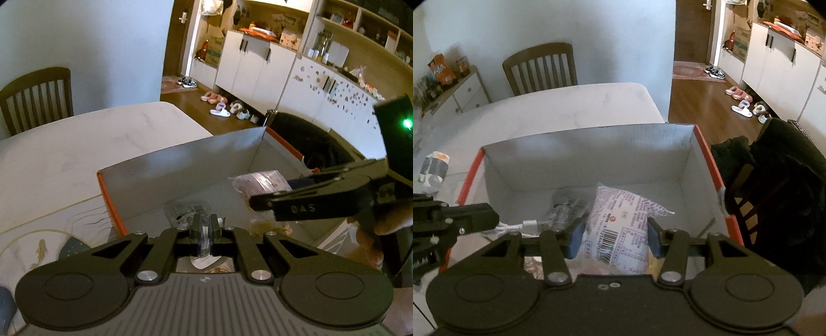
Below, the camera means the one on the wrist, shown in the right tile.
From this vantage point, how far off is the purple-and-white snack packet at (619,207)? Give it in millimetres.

~142 millimetres.

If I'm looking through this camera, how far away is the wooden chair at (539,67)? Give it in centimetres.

~99.1 centimetres.

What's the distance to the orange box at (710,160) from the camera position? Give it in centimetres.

~17.1 centimetres.

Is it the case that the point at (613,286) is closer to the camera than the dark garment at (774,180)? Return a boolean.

True

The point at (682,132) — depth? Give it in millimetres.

~210 millimetres.

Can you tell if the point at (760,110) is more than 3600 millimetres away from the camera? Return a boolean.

False

